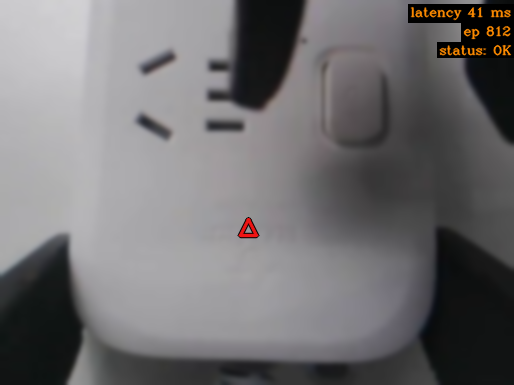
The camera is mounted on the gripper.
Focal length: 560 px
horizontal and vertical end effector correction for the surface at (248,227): Left 0.1 cm; up 2.1 cm
